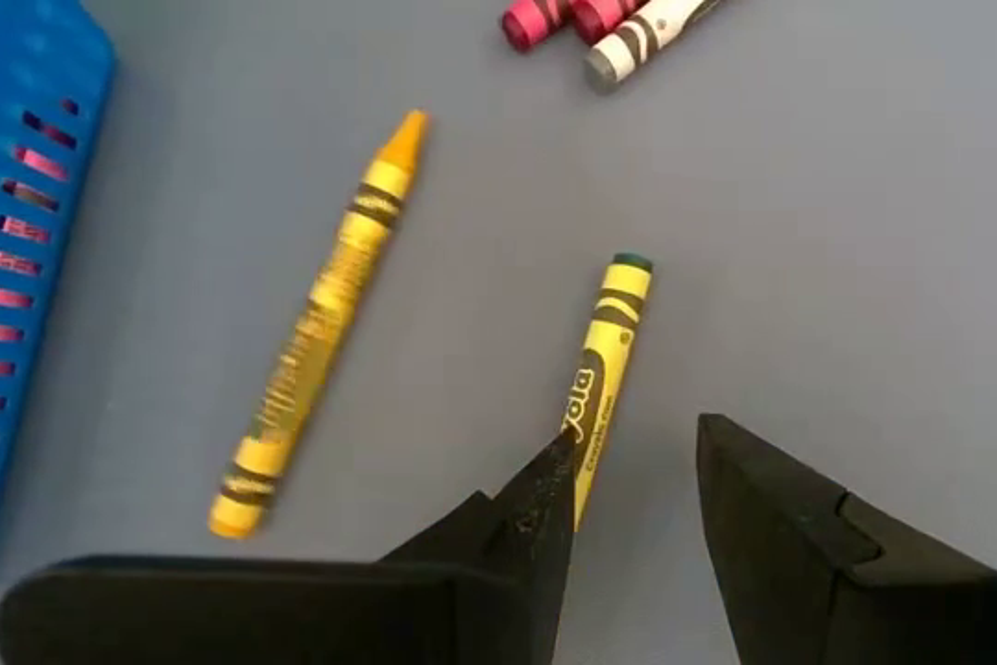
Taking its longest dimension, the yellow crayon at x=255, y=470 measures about 9 cm.
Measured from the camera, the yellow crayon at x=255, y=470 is 12 cm away.
